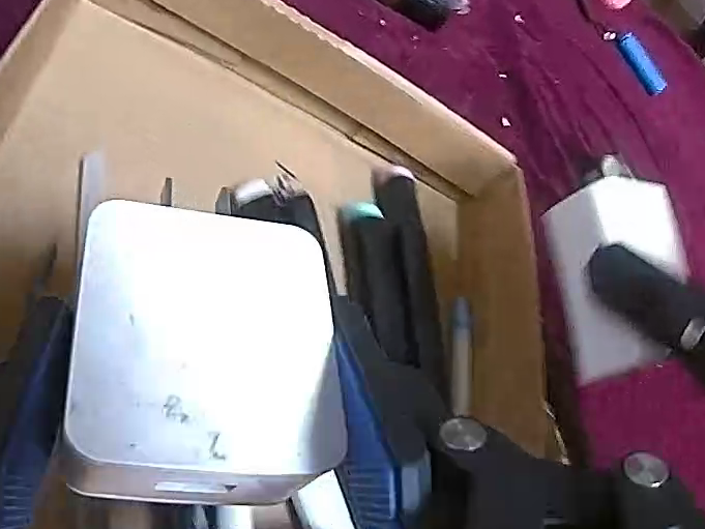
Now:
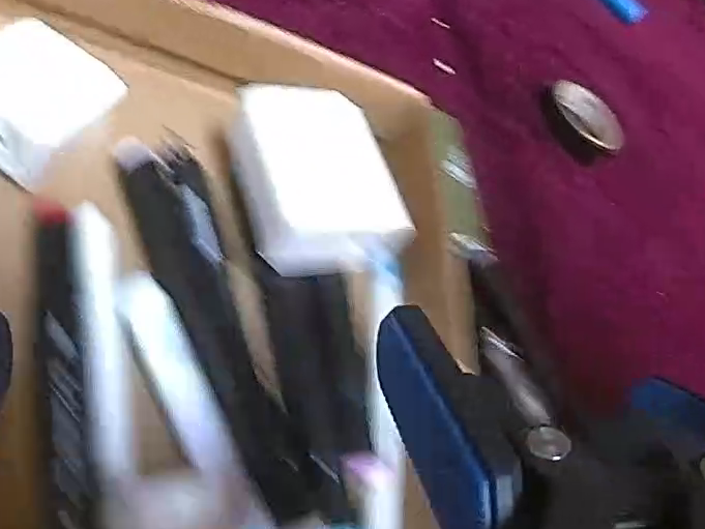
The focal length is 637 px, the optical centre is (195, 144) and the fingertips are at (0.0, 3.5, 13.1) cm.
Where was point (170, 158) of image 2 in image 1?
[282, 194]
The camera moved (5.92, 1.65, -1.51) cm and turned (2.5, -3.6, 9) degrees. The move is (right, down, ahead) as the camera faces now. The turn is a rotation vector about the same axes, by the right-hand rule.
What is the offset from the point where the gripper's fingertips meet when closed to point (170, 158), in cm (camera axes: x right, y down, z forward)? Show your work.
Same point in image 1: (282, 194)
Lens distortion: small
Corrected for the turn = (282, 194) rotated by (-2.5, 3.6, -9) degrees = (333, 205)
Shift in x = 333 - 170 = 163 px
Pixels from centre = 333 - 195 = 138 px
Depth = (focal length * move right - pixels from centre * move ahead) / shift = (637 * 5.92 - 138 * (-1.51)) / 163 = (3771.04 - (-208.38)) / 163 = 3979.42 / 163 = 24.4 cm
Right of the camera = (x - centre x) * depth / focal length = (170 - 195) * 24.4 / 637 = -1.0 cm
Down from the camera = (y - centre y) * depth / focal length = (158 - 144) * 24.4 / 637 = 0.5 cm
Offset = (right, down, depth) - fingertips = (-1.0, 0.5, 24.4) - (0.0, 3.5, 13.1) = (-1.0, -3.0, 11.3) cm
Between the fingers? no
